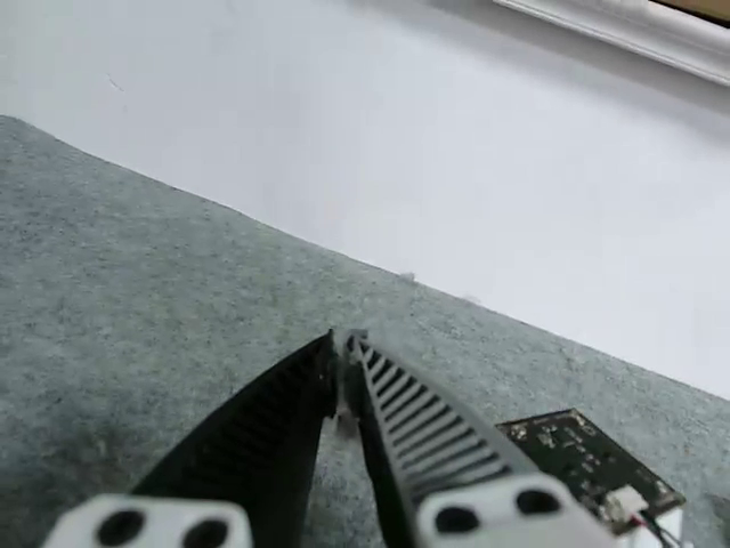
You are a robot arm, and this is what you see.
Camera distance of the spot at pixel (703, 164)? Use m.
Maybe 0.381 m.
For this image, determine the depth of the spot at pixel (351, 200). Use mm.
459 mm from the camera.
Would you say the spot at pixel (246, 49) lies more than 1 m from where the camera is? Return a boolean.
False
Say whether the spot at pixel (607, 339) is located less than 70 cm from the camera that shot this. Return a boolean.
True
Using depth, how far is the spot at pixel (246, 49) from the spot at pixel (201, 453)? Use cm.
Somewhere around 40.5 cm.
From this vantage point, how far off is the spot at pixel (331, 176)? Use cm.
45.4 cm from the camera.
